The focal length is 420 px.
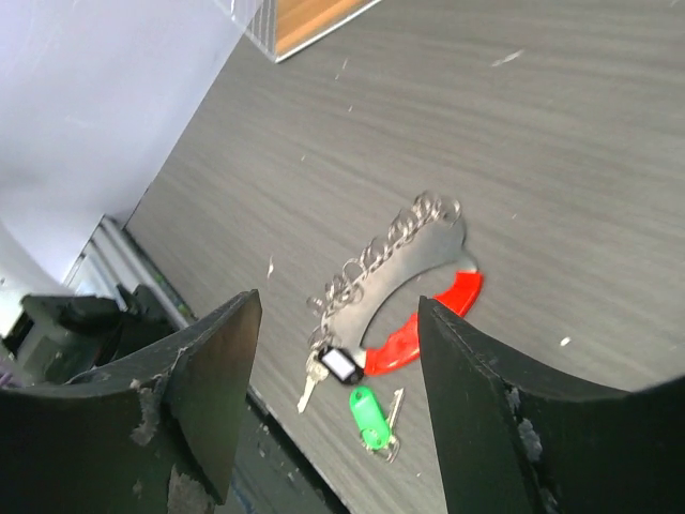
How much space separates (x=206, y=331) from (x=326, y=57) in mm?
464

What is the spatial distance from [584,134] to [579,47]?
0.256ft

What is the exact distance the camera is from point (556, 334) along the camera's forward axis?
0.270 meters

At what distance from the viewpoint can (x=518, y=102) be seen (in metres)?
0.337

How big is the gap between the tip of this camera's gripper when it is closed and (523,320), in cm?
18.5

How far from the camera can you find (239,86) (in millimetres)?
584

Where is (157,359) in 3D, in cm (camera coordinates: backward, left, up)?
(-8.7, 3.9, -2.1)

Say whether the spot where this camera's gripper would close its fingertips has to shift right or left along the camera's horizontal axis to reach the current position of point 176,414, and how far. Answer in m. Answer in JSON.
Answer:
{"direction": "left", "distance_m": 0.029}

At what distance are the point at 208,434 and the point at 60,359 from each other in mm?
356

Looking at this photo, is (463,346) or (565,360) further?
(565,360)

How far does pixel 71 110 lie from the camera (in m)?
0.593

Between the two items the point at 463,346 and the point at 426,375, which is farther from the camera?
the point at 426,375

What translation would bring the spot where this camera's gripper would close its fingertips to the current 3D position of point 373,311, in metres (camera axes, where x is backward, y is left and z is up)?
(-0.202, -0.027, -0.028)

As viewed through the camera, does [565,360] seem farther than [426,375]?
Yes

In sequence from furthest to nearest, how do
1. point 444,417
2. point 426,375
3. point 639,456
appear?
point 426,375
point 444,417
point 639,456

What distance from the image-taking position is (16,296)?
387mm

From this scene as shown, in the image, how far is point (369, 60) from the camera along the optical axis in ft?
1.478

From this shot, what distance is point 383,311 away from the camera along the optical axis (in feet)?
1.136

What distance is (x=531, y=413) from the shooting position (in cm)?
6.1

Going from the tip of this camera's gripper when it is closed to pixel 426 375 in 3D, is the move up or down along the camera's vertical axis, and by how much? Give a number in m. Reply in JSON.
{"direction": "down", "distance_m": 0.020}

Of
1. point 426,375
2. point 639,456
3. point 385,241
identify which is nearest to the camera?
point 639,456

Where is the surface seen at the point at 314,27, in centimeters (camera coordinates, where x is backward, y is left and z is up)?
(-51.1, 3.7, 28.1)

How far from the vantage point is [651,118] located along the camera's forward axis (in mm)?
278

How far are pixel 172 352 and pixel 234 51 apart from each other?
2.083 feet

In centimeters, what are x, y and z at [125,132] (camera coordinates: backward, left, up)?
(-65.2, 34.3, 19.5)

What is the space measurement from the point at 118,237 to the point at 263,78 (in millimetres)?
325

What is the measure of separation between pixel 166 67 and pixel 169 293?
1.212 feet
